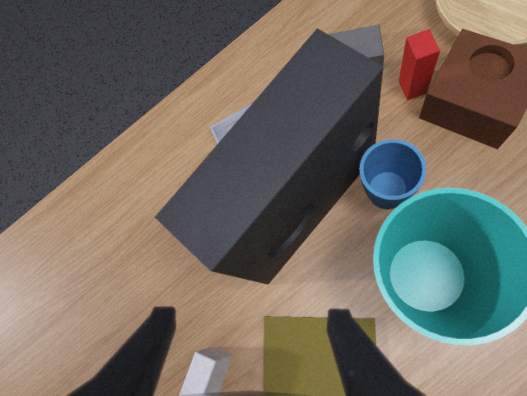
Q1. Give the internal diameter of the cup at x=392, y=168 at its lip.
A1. 40 mm

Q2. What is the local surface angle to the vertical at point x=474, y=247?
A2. 8°

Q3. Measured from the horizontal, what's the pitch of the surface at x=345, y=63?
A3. 0°

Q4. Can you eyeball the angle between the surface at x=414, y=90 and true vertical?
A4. 0°

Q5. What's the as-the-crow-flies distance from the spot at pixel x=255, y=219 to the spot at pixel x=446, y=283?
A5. 181 mm

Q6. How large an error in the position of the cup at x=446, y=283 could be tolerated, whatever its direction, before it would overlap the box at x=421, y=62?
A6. 114 mm

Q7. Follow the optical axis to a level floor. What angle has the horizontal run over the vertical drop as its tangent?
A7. 20°

